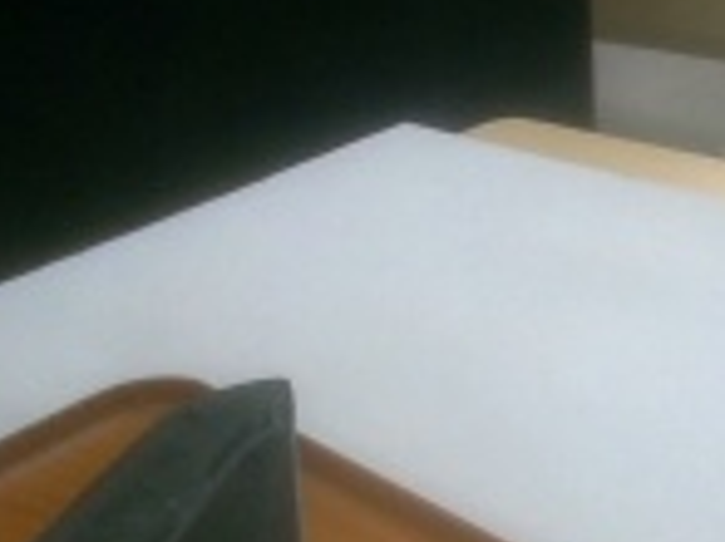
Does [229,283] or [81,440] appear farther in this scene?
[229,283]

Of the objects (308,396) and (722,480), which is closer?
(722,480)

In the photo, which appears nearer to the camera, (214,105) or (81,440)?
(81,440)

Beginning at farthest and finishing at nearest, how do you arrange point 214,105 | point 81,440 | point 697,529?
point 214,105 > point 81,440 > point 697,529

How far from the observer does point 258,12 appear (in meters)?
1.015

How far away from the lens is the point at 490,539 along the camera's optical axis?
33.1cm

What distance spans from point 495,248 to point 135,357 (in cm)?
18.3

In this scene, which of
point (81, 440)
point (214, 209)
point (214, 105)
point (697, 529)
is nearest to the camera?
point (697, 529)

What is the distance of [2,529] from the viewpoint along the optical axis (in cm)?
39.5

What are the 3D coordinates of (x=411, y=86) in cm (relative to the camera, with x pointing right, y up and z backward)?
(5.7, 19.5, -117.1)

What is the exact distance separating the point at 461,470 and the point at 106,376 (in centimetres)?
18.2

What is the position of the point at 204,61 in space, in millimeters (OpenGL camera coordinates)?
(-131, 179, -990)

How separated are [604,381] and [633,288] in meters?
0.082

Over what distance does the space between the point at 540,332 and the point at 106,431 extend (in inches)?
7.22

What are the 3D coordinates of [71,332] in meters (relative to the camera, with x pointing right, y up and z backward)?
(-0.134, -0.031, -0.537)

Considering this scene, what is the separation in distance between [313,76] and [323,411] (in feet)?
2.234

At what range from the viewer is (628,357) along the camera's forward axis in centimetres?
44.1

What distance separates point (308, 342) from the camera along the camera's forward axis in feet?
1.625

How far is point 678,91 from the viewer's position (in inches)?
74.64

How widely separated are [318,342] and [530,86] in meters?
0.886

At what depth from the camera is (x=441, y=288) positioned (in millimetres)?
522

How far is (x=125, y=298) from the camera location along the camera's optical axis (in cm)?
56.5

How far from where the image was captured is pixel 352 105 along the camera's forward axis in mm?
1118
